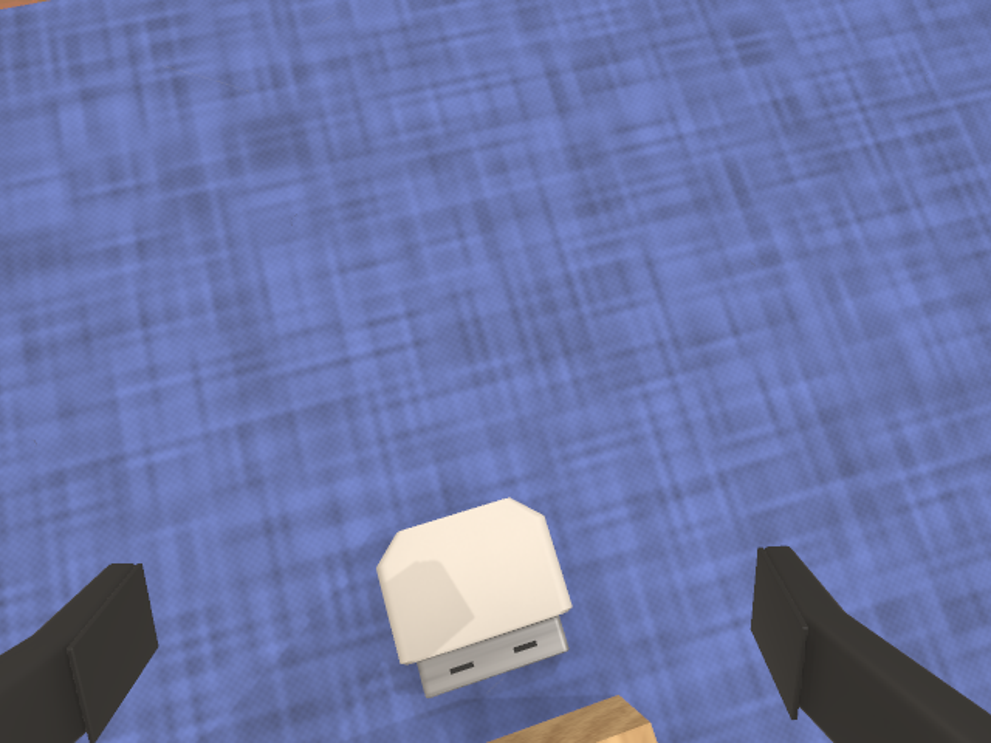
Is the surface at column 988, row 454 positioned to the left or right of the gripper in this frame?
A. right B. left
A.
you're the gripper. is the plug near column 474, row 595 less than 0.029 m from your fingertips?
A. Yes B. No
B.
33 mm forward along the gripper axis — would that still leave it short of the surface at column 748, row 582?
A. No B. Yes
B.
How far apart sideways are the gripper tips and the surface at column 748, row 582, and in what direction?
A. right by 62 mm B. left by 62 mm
A.
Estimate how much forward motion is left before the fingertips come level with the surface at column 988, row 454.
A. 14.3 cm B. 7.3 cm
B.
